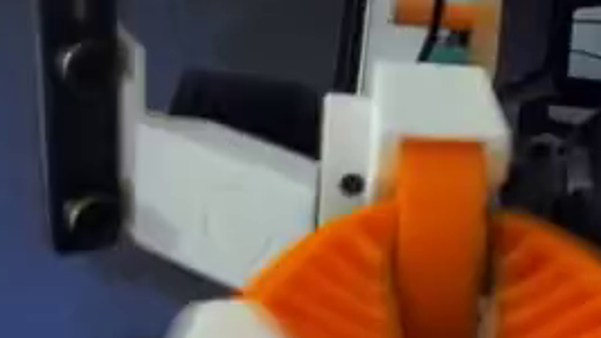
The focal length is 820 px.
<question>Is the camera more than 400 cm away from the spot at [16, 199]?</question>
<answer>Nope</answer>
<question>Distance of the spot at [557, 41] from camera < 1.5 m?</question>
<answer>Yep</answer>
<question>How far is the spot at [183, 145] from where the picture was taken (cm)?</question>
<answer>33.3 cm</answer>
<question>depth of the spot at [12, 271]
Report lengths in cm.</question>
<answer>230.8 cm</answer>
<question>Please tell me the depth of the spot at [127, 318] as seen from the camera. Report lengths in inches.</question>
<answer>88.9 in</answer>
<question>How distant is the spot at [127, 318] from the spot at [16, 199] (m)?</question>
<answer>0.455 m</answer>
